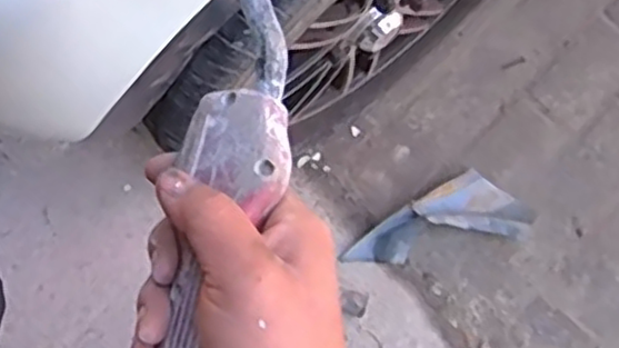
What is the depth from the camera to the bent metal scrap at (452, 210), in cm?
99.3
